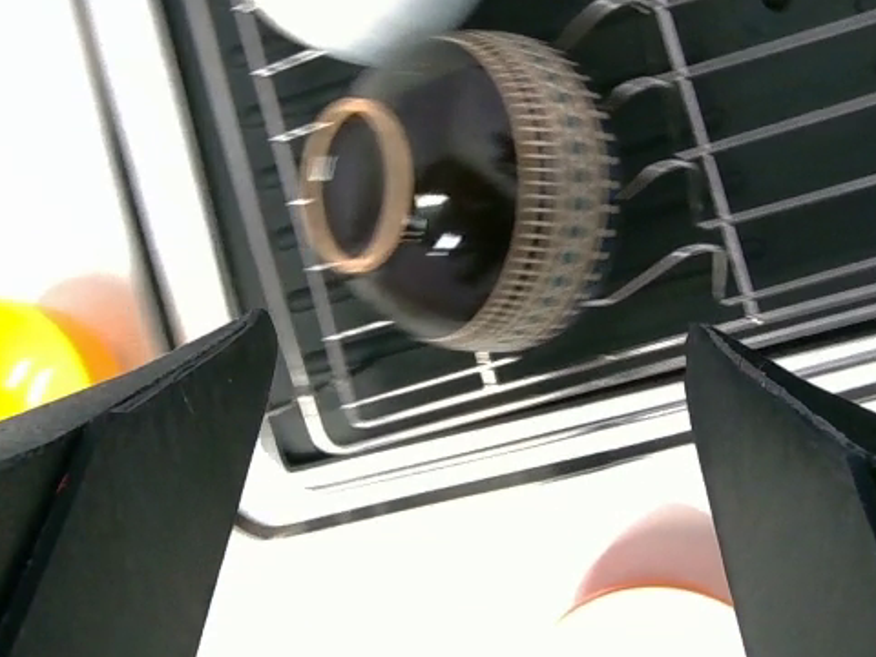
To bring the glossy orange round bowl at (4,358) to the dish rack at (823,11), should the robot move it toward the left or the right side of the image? right
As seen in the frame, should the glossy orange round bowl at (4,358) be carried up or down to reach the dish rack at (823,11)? up
